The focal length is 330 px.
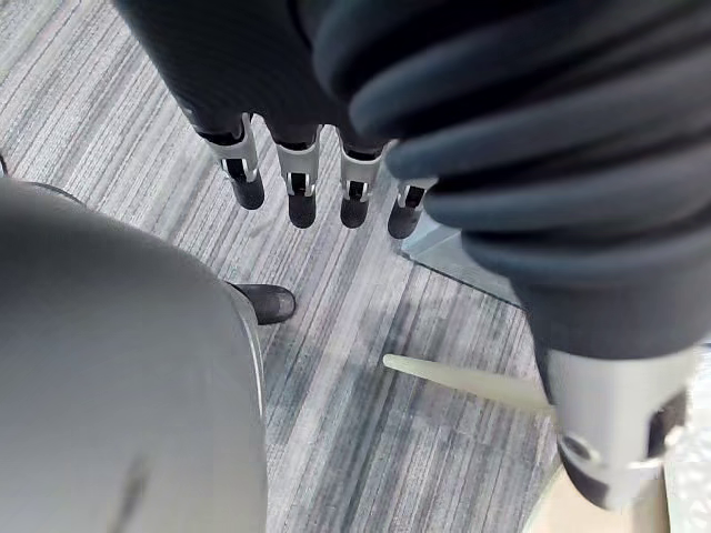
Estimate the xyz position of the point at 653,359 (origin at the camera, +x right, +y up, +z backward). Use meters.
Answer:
(0.057, -0.016, -0.065)

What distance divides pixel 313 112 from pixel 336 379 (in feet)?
1.855

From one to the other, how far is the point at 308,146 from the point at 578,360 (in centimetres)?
11.2

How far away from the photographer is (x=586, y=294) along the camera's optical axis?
6.3 centimetres

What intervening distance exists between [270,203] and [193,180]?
138mm

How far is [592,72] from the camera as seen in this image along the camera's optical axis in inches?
1.52

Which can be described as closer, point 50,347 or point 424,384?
point 50,347

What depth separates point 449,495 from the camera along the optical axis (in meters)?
0.600

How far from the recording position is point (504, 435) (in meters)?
0.639

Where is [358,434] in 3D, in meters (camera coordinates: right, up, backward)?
(-0.011, -0.277, -0.587)

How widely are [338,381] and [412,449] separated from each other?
0.183 m

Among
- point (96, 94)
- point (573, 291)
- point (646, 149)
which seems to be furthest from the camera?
point (96, 94)

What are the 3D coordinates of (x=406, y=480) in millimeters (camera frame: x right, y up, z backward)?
(73, -358, -590)

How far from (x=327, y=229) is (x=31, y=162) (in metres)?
0.502

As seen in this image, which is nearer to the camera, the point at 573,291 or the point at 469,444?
the point at 573,291

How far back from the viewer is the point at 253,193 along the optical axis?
0.169 metres

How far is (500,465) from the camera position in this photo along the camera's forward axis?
628 millimetres

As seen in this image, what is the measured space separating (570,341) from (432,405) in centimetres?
60.0

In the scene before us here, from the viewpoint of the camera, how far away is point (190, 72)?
0.221 feet

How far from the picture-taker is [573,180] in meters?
0.044

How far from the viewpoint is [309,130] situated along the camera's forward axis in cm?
11.0

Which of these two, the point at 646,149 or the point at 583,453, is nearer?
the point at 646,149

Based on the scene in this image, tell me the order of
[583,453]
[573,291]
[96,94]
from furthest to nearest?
[96,94] → [583,453] → [573,291]
